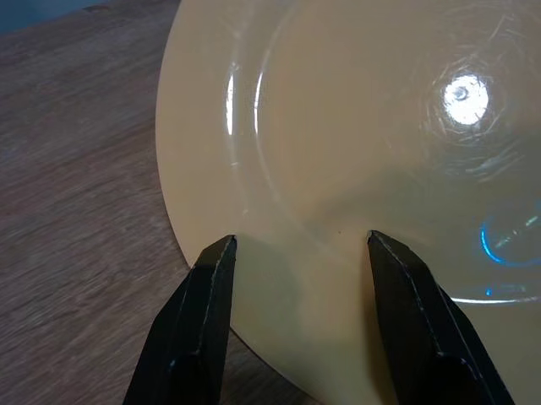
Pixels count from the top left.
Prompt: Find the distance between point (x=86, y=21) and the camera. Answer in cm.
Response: Around 22.1 cm.

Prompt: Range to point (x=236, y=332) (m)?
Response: It's 0.098 m away.

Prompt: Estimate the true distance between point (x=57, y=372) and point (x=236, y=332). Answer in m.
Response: Close to 0.053 m.

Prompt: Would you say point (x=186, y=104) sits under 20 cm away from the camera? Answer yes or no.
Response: Yes.

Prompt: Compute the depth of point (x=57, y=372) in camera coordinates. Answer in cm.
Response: 9.8 cm from the camera.

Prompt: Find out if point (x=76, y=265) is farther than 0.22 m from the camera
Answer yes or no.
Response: No.

